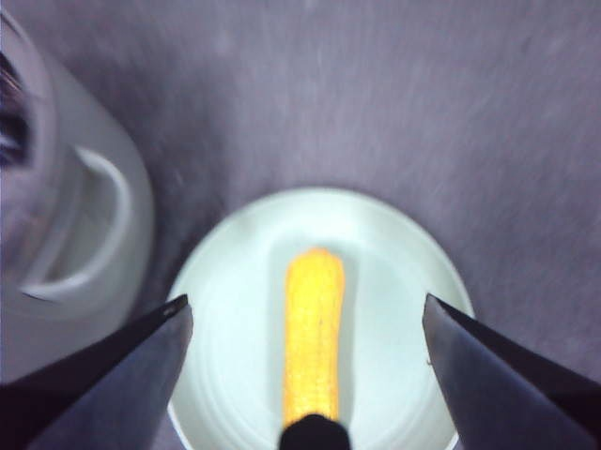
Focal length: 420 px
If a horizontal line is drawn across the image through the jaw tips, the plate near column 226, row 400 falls below it.
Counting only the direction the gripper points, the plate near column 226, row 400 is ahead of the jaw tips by 10.2 centimetres.
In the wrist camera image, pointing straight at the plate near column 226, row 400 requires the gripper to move down.
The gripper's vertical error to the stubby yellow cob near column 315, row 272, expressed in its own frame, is 5.3 centimetres down.
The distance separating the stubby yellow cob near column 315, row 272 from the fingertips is 13.3 centimetres.
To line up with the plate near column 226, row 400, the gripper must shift left.
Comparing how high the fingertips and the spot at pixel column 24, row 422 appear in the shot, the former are higher.
